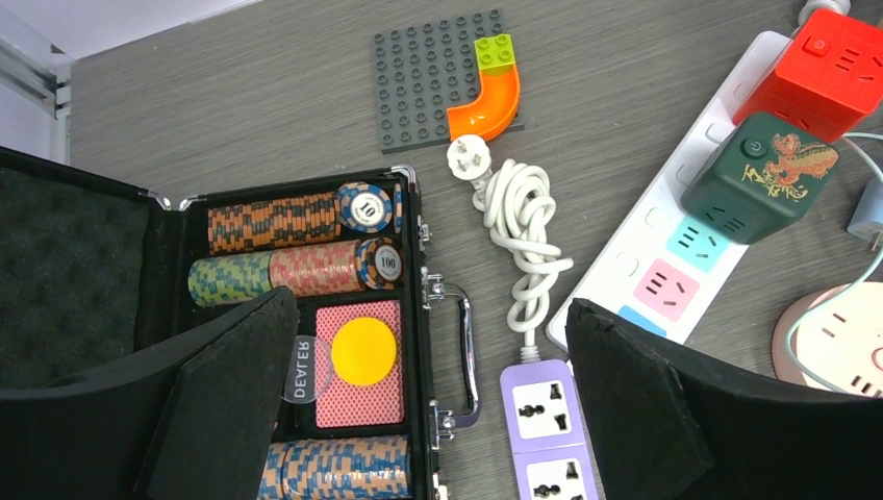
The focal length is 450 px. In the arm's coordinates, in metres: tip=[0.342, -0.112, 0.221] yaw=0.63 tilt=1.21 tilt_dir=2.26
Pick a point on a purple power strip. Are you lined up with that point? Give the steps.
Purple power strip: pixel (540, 403)
Spot straight below the gripper: (476, 362)
Gap right in the image: about 0.044 m
Gap up in the image: about -0.030 m
Image right, in the arm's axes = (cos(yaw), sin(yaw)) = (cos(0.63), sin(0.63)) = (0.808, 0.589)
Image up, in the arm's axes = (-sin(yaw), cos(yaw)) = (-0.589, 0.808)
Move = gap right * image right + gap up * image up = 0.044 * (0.808, 0.589) + (-0.030) * (-0.589, 0.808) = (0.053, 0.002) m
Goal = tip + move = (0.342, -0.112) + (0.053, 0.002) = (0.395, -0.110) m
Length of the move = sqrt(0.053^2 + 0.002^2) = 0.053 m
Lined up (within 0.02 m)? 0.053 >= 0.02, so no
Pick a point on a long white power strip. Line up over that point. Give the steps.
Long white power strip: pixel (666, 260)
Spot straight below the gripper: (476, 362)
Gap right in the image: about 0.138 m
Gap up in the image: about 0.065 m
Image right, in the arm's axes = (cos(yaw), sin(yaw)) = (cos(0.63), sin(0.63)) = (0.808, 0.589)
Image up, in the arm's axes = (-sin(yaw), cos(yaw)) = (-0.589, 0.808)
Move = gap right * image right + gap up * image up = 0.138 * (0.808, 0.589) + 0.065 * (-0.589, 0.808) = (0.073, 0.134) m
Goal = tip + move = (0.342, -0.112) + (0.073, 0.134) = (0.415, 0.022) m
Length of the move = sqrt(0.073^2 + 0.134^2) = 0.153 m
Lined up already (within 0.02 m)? 0.153 >= 0.02, so no
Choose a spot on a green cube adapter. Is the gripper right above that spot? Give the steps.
Green cube adapter: pixel (752, 192)
Spot straight below the gripper: (476, 362)
Gap right in the image: about 0.172 m
Gap up in the image: about 0.088 m
Image right, in the arm's axes = (cos(yaw), sin(yaw)) = (cos(0.63), sin(0.63)) = (0.808, 0.589)
Image up, in the arm's axes = (-sin(yaw), cos(yaw)) = (-0.589, 0.808)
Move = gap right * image right + gap up * image up = 0.172 * (0.808, 0.589) + 0.088 * (-0.589, 0.808) = (0.087, 0.172) m
Goal = tip + move = (0.342, -0.112) + (0.087, 0.172) = (0.429, 0.060) m
Length of the move = sqrt(0.087^2 + 0.172^2) = 0.193 m
Lined up (within 0.02 m)? 0.193 >= 0.02, so no
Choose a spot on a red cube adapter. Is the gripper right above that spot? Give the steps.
Red cube adapter: pixel (820, 91)
Spot straight below the gripper: (476, 362)
Gap right in the image: about 0.222 m
Gap up in the image: about 0.151 m
Image right, in the arm's axes = (cos(yaw), sin(yaw)) = (cos(0.63), sin(0.63)) = (0.808, 0.589)
Image up, in the arm's axes = (-sin(yaw), cos(yaw)) = (-0.589, 0.808)
Move = gap right * image right + gap up * image up = 0.222 * (0.808, 0.589) + 0.151 * (-0.589, 0.808) = (0.090, 0.253) m
Goal = tip + move = (0.342, -0.112) + (0.090, 0.253) = (0.432, 0.141) m
Length of the move = sqrt(0.090^2 + 0.253^2) = 0.269 m
Lined up (within 0.02 m)? 0.269 >= 0.02, so no
